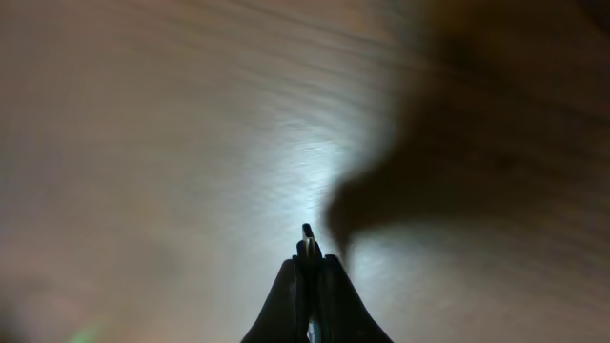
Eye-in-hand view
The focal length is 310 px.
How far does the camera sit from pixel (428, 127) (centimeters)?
roughly 8.3 centimeters

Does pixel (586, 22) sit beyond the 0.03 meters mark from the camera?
yep

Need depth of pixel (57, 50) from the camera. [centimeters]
roughly 11.7 centimeters

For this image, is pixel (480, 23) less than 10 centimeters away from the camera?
yep

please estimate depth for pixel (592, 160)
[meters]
roughly 0.074 meters

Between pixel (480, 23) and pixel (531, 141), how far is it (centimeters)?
roughly 3.2 centimeters

